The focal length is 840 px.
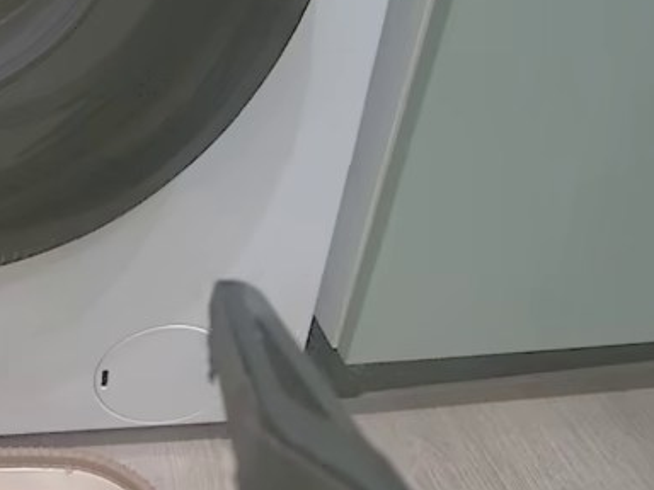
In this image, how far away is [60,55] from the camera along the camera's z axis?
0.450 m

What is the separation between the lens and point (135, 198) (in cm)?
49.1

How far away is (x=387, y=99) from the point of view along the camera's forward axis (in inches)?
23.07

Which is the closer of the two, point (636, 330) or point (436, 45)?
point (436, 45)

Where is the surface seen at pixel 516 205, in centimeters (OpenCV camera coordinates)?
(13.0, -3.0, 66.5)

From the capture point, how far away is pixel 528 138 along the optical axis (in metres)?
0.628

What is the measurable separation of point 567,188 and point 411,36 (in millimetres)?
185

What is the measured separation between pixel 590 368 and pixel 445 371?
0.462 feet

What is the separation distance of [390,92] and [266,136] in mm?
91

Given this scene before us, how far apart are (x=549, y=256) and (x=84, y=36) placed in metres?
0.414

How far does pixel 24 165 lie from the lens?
1.519 ft

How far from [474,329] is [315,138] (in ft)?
0.835

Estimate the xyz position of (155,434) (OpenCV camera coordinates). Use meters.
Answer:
(-0.145, 0.165, 0.727)

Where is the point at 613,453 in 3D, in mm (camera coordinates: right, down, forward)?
(237, 179, 830)

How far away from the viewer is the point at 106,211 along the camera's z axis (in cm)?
49.1

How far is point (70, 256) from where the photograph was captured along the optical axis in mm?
556

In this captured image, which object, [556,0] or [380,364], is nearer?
[556,0]

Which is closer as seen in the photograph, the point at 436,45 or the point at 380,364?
the point at 436,45

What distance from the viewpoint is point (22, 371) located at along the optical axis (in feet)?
2.009

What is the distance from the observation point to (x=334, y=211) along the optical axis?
60.6 centimetres

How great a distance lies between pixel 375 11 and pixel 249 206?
0.150 meters
